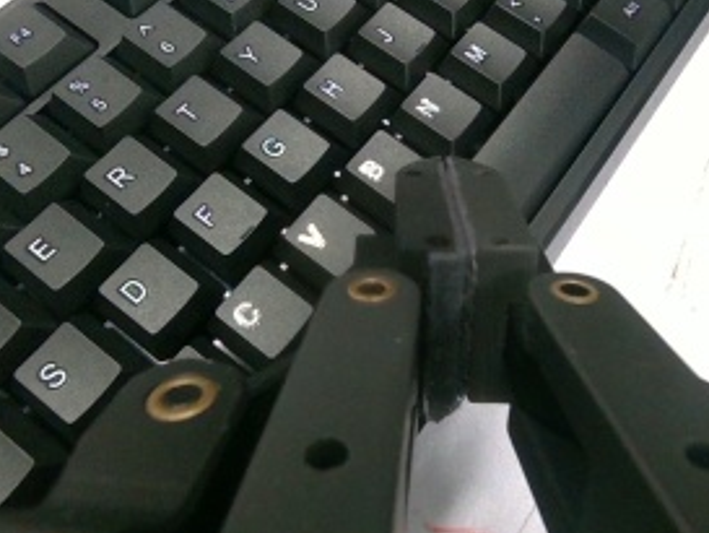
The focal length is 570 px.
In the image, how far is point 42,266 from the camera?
10.6cm

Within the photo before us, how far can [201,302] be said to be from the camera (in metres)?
0.106

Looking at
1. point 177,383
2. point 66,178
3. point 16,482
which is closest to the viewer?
point 177,383

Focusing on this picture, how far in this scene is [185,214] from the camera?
0.360 feet

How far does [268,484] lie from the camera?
50 millimetres

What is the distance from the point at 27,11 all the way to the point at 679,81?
15.9cm

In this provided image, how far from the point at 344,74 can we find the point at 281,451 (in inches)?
3.52

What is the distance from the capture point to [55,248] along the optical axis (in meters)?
0.108

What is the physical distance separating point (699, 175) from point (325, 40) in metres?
0.098

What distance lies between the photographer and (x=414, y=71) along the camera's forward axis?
0.124m

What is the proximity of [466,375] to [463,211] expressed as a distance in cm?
2.5

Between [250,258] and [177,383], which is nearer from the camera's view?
[177,383]

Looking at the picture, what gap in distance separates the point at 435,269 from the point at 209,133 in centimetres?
6.1

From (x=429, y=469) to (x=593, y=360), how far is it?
0.061 m

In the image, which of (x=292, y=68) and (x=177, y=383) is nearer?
(x=177, y=383)

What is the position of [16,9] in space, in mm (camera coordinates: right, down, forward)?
(-72, -55, 126)

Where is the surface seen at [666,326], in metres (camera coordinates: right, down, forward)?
(0.071, 0.014, 0.122)

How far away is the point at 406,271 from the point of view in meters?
0.081

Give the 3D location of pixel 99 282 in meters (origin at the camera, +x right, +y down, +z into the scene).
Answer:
(-0.047, 0.003, 0.109)

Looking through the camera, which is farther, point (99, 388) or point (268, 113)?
point (268, 113)

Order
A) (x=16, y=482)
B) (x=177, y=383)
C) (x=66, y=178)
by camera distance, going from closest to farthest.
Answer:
1. (x=177, y=383)
2. (x=16, y=482)
3. (x=66, y=178)

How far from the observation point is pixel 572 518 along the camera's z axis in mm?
65

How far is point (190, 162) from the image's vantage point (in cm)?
11.8
